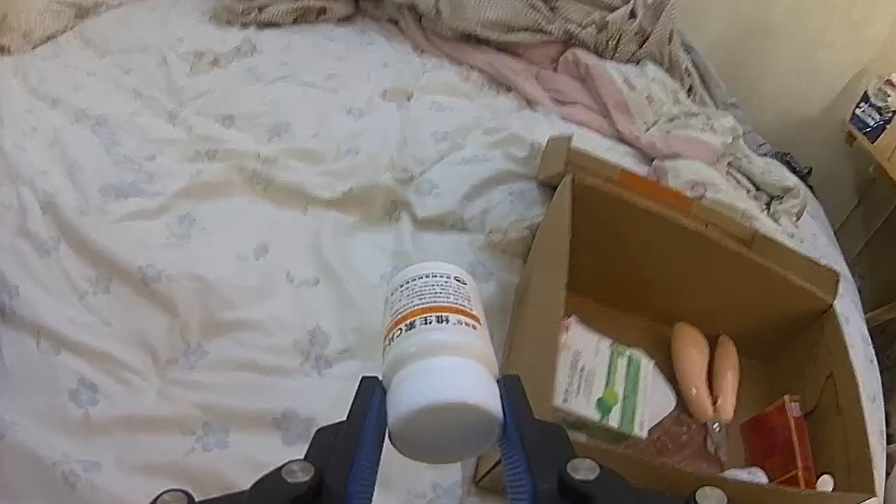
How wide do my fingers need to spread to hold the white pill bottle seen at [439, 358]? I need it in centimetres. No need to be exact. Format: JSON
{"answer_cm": 3}
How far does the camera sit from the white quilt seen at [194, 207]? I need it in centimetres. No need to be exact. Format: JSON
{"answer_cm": 32}
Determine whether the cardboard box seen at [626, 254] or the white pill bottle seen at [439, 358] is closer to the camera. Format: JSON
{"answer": "white pill bottle"}
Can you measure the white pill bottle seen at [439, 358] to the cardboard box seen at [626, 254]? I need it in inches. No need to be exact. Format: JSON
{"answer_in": 9}
